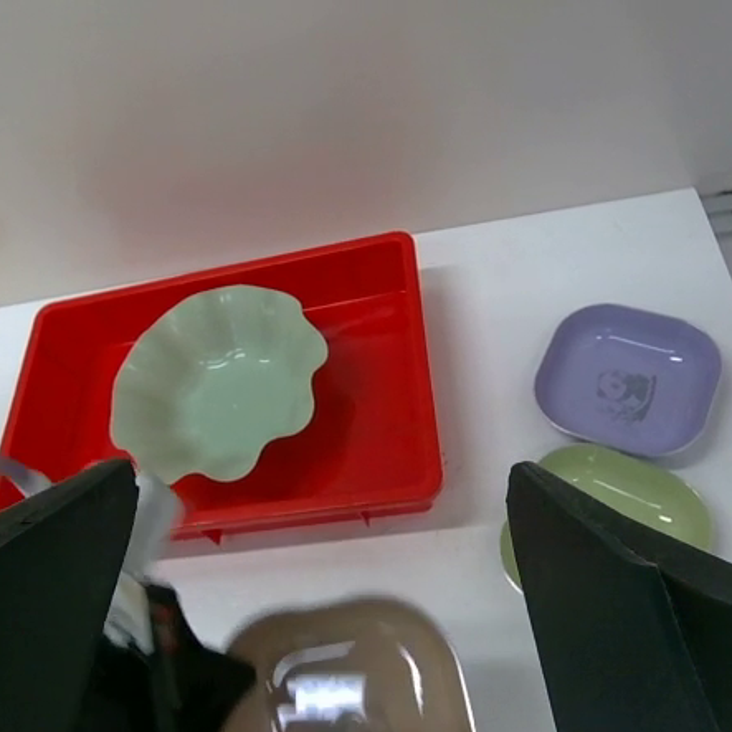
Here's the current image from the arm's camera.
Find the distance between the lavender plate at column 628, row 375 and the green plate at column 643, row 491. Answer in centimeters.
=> Best guess: 12.0 centimeters.
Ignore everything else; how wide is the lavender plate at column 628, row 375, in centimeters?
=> About 14.4 centimeters, judging by the image.
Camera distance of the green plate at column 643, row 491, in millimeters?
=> The depth is 529 millimeters.
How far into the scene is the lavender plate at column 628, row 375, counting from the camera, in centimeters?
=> The camera is 59.8 centimeters from the lavender plate at column 628, row 375.
